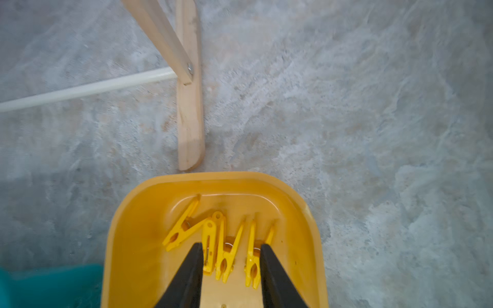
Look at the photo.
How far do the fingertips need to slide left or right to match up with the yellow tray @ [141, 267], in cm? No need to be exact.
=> Left by 9cm
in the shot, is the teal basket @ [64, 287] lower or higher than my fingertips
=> Lower
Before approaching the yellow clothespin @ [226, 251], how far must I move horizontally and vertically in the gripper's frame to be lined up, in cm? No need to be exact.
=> Left by 1cm; down by 7cm
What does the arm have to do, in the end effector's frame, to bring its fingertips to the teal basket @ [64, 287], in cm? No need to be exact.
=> Left by 15cm; down by 8cm; forward by 2cm
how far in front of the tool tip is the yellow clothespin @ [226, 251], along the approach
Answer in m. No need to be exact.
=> Roughly 0.05m
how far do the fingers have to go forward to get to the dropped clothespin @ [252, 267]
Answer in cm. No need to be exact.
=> Roughly 4cm
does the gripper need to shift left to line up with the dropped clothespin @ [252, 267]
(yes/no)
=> No
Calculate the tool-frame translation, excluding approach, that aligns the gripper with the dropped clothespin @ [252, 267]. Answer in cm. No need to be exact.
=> Right by 2cm; down by 8cm
